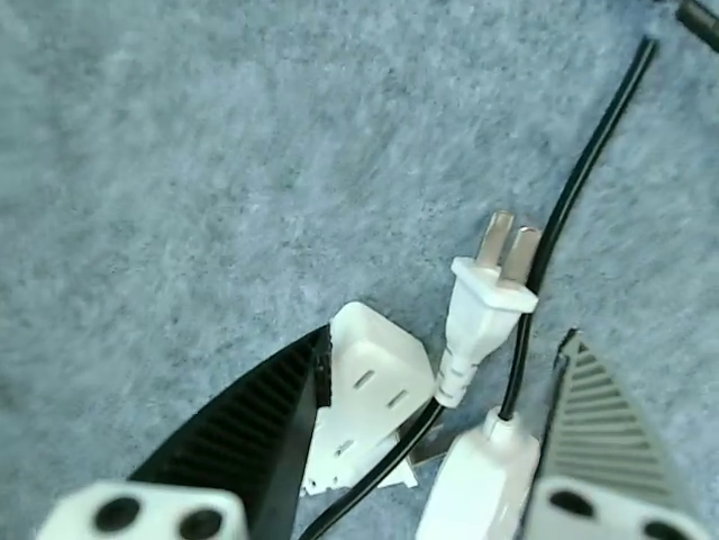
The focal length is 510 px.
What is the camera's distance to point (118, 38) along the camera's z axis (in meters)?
0.105

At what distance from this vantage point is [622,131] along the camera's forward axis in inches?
5.03

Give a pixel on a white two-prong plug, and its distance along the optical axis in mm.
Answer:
(489, 302), 128 mm

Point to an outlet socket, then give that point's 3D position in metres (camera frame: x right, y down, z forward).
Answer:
[371,384], at (0.003, 0.031, 0.137)

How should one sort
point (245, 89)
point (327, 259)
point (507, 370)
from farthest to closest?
point (507, 370)
point (327, 259)
point (245, 89)

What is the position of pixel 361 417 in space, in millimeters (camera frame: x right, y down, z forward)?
(1, 42, 144)

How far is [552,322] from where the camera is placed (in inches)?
6.05

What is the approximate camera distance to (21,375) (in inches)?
5.53

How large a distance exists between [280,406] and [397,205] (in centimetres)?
5.7

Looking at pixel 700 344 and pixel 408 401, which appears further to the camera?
pixel 700 344

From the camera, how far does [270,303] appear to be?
0.139 m

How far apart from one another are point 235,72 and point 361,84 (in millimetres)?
28

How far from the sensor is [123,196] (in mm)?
121

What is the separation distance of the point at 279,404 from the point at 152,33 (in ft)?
0.266

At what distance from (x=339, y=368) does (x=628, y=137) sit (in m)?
0.094

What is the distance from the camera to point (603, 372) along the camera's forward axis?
0.106 m

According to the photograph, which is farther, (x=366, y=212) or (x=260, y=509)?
(x=366, y=212)

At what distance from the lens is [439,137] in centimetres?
12.3

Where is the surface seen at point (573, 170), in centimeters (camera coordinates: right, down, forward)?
(5.5, -2.6, 13.1)
